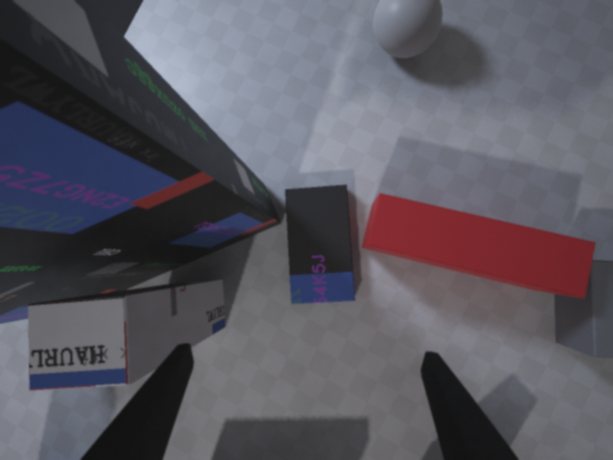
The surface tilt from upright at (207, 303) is 0 degrees.
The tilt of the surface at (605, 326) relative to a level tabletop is 0 degrees.
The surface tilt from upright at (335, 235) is 90 degrees.
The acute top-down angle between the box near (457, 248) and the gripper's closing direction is 12 degrees.
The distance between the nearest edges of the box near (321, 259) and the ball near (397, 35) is 0.09 m.
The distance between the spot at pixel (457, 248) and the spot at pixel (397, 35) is 0.13 m.
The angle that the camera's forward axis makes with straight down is 7 degrees.
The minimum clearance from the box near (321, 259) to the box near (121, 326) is 0.05 m.
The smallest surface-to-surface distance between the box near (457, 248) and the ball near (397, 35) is 0.10 m.
